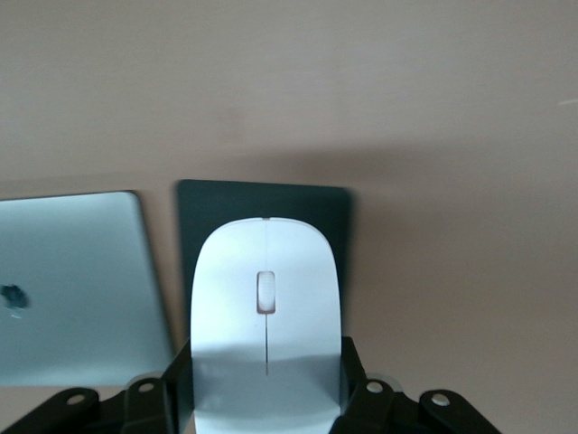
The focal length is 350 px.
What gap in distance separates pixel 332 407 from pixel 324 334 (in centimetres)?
2.9

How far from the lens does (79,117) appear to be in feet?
0.99

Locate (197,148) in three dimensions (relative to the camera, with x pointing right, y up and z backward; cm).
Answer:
(-8.1, 6.2, -30.0)

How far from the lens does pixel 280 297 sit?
13.8 cm

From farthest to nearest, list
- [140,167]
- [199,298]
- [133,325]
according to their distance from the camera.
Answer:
[133,325] > [140,167] > [199,298]

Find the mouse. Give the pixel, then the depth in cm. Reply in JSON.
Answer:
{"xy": [267, 316], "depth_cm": 13.6}

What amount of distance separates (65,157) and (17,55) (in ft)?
0.29

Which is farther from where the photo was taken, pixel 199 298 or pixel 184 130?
pixel 184 130

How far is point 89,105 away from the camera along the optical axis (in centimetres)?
29.9

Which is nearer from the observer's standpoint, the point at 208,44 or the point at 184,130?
the point at 208,44

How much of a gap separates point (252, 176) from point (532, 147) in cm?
22.5

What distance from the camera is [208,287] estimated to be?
13.9cm

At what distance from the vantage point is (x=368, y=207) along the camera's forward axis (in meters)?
0.30

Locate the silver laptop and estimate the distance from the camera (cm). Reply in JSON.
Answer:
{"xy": [78, 289], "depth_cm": 34.6}

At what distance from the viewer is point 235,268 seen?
5.48 inches

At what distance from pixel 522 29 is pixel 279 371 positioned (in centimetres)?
28.2

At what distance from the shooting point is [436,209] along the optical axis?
0.962 feet

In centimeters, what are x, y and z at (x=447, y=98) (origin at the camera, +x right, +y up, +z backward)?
(11.9, 9.4, -26.7)

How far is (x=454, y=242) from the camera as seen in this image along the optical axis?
30.0cm
